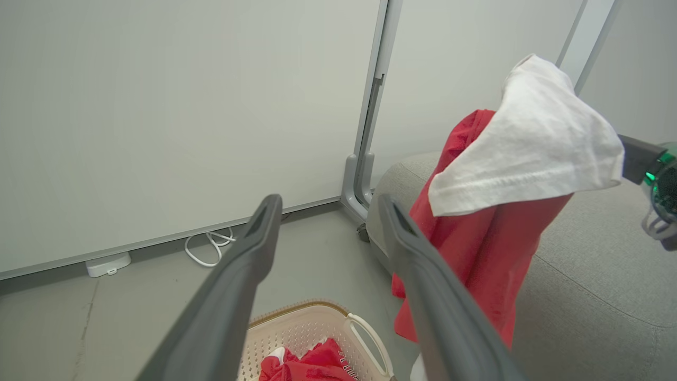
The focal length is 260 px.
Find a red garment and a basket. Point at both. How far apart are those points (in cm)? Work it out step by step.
Red garment: at (323, 363), depth ≈ 44.2 cm
Basket: at (313, 320), depth ≈ 47.9 cm
Gap in the image plane ≈ 5.9 cm
Depth gap = 47.9 - 44.2 = 3.7 cm
Straight-line distance = √(gap in the image plane² + depth gap²) = √(5.9² + 3.7²) = 7.0 cm
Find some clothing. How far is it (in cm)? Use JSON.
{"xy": [543, 154], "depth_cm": 14.9}
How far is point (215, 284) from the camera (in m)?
0.067
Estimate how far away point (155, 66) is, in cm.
48.9
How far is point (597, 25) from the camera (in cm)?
105.5
